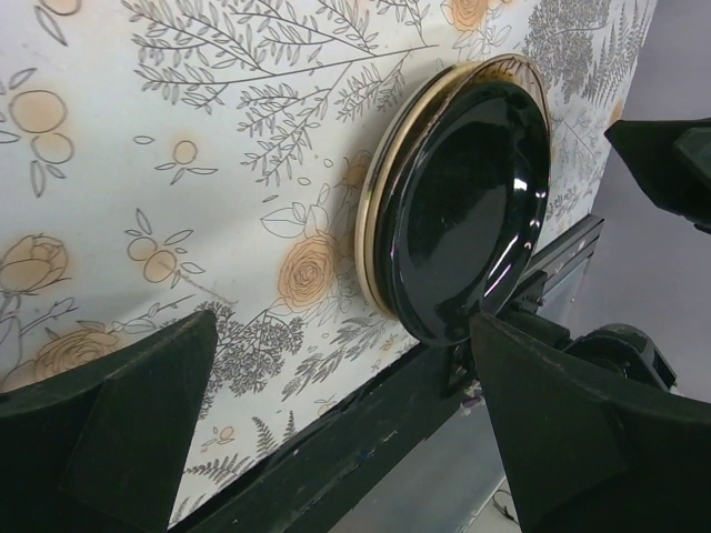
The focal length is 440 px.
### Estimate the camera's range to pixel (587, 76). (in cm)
Along the camera's viewing axis, pixel (587, 76) is 38.8 centimetres out.

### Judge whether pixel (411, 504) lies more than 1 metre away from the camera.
no

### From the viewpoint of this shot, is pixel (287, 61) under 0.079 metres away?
no

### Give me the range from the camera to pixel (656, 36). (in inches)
The depth of pixel (656, 36) is 19.2 inches.

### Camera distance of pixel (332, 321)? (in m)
The camera sees pixel (332, 321) at a depth of 0.247 metres.

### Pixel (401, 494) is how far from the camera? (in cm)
Along the camera's viewing axis, pixel (401, 494) is 44.7 centimetres out.

